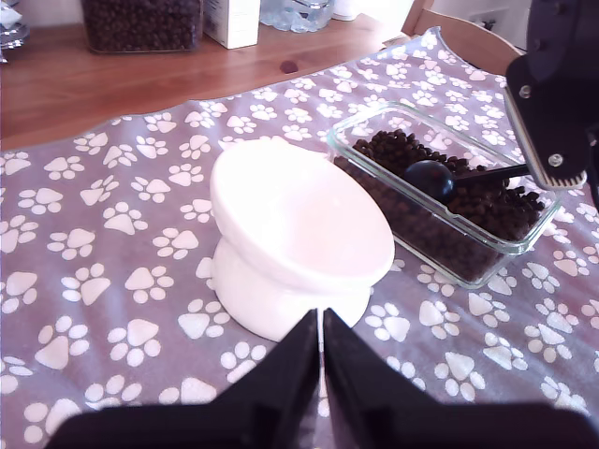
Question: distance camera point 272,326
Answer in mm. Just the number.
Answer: 273

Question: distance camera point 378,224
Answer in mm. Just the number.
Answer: 303

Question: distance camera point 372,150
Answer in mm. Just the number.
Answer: 408

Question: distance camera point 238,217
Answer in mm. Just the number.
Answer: 234

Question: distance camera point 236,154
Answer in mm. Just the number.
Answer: 276

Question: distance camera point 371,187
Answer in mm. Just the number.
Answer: 352

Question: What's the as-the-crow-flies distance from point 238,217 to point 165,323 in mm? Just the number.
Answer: 98

